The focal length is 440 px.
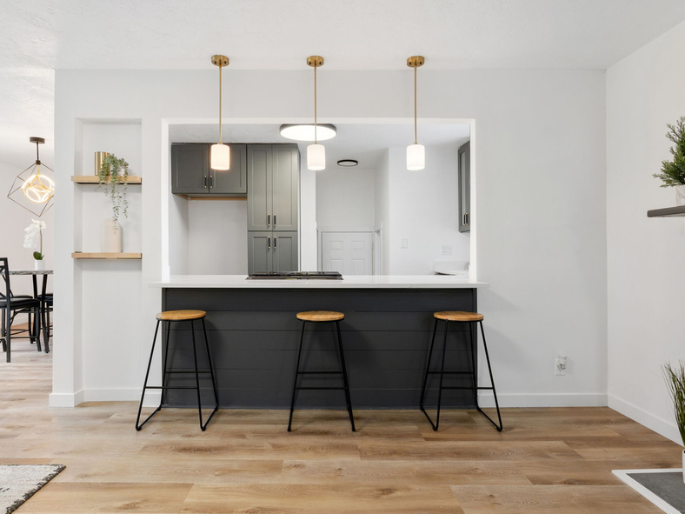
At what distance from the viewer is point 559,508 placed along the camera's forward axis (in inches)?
77.8

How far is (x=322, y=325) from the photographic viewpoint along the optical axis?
10.3 feet

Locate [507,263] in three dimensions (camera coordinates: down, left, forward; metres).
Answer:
(0.05, -1.18, 3.23)

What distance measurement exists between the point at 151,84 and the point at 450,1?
212 centimetres

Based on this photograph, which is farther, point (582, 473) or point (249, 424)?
point (249, 424)

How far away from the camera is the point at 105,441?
100 inches

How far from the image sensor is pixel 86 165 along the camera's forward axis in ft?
10.6

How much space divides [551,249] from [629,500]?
1669 mm

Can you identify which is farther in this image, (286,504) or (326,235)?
(326,235)

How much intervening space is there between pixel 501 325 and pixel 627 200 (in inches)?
46.4

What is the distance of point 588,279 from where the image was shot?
3.25m

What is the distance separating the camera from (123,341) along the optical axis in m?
3.20

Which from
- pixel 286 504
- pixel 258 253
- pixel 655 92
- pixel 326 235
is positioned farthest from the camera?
pixel 326 235

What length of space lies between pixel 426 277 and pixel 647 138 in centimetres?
170

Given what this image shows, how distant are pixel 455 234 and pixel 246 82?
3.35 metres

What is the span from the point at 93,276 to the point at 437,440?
2.65m

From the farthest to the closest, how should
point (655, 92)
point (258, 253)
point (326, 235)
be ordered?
point (326, 235)
point (258, 253)
point (655, 92)

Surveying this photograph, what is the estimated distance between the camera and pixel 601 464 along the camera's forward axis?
93.7 inches

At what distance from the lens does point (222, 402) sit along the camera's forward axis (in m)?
3.14

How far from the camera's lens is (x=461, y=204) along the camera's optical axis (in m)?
5.29

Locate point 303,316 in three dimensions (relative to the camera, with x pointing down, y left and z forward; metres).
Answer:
(0.38, 0.25, 2.81)

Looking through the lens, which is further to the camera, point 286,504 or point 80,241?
point 80,241

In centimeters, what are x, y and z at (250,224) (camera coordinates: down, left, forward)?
(-39, 111, 520)
